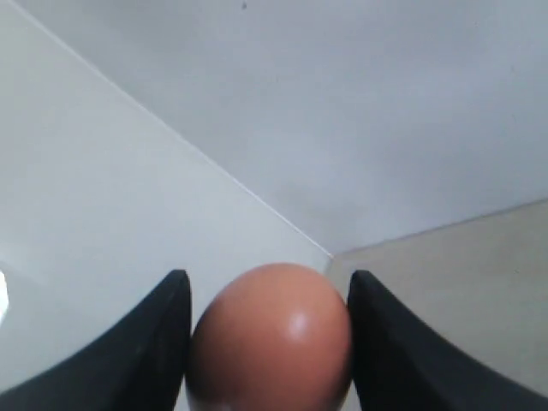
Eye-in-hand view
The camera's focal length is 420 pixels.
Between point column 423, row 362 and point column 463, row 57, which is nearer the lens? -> point column 423, row 362
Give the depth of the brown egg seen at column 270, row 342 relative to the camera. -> 9.4 centimeters
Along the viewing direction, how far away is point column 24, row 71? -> 56.6 centimeters
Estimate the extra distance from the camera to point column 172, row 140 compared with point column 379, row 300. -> 56.7 centimeters
